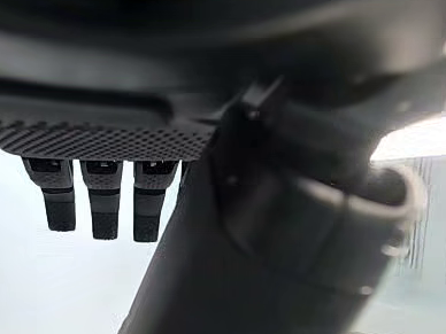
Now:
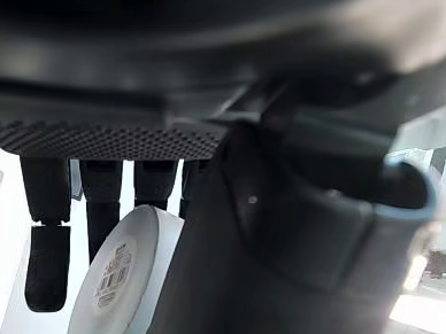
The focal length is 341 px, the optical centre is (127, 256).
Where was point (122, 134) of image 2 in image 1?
on the gripper
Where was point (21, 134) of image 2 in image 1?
on the gripper
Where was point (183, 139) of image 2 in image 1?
on the gripper
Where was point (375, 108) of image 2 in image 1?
on the gripper
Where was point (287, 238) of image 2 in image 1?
on the gripper
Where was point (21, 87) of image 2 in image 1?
on the gripper
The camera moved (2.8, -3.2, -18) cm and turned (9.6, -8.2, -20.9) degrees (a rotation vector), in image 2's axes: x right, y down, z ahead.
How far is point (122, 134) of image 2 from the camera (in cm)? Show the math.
Match in image 1: it moves with the camera, so can't triangulate
Estimated depth ≈ 7.9 cm
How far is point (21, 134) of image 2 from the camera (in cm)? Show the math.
Match in image 1: it moves with the camera, so can't triangulate
Estimated depth ≈ 7.8 cm
